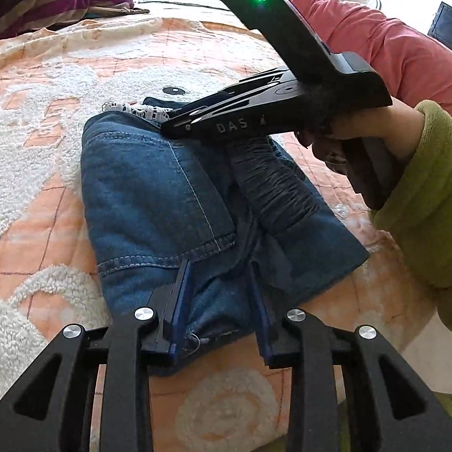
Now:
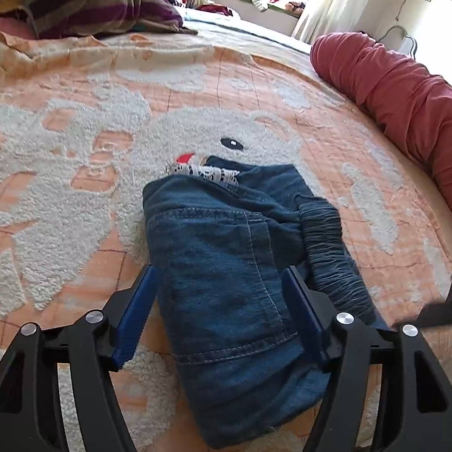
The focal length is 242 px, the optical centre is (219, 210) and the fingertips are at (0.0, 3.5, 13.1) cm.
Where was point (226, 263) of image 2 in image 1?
[151, 173]
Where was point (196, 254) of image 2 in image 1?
[122, 167]
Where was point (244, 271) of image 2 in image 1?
[169, 177]
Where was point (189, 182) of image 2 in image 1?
[123, 118]
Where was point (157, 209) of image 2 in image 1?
[91, 135]
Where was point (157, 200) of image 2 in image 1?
[91, 130]
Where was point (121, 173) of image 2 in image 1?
[67, 128]
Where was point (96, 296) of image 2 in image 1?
[37, 228]
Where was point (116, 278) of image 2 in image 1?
[55, 209]
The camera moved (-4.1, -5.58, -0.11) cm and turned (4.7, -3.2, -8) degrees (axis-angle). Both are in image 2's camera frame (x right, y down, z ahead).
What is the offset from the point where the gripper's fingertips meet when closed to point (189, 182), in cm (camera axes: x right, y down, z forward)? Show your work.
In image 1: (123, 118)
Lens distortion: too large to triangulate
Estimated depth ≈ 19.1 cm
Right of the camera = (x − centre x) × depth ÷ focal length = (189 − 219) × 19.1 ÷ 242 = -2.4 cm
Down from the camera = (y − centre y) × depth ÷ focal length = (182 − 210) × 19.1 ÷ 242 = -2.2 cm
Offset = (right, down, depth) − fingertips = (-2.4, -2.2, 19.1) − (0.0, 3.5, 13.1) = (-2.4, -5.7, 6.0) cm
Between the fingers? no
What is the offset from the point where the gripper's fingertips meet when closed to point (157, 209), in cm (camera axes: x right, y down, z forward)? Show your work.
In image 1: (91, 135)
Lens distortion: too large to triangulate
Estimated depth ≈ 17.3 cm
Right of the camera = (x − centre x) × depth ÷ focal length = (157 − 219) × 17.3 ÷ 242 = -4.4 cm
Down from the camera = (y − centre y) × depth ÷ focal length = (209 − 210) × 17.3 ÷ 242 = -0.1 cm
Offset = (right, down, depth) − fingertips = (-4.4, -0.1, 17.3) − (0.0, 3.5, 13.1) = (-4.4, -3.6, 4.2) cm
Between the fingers? no
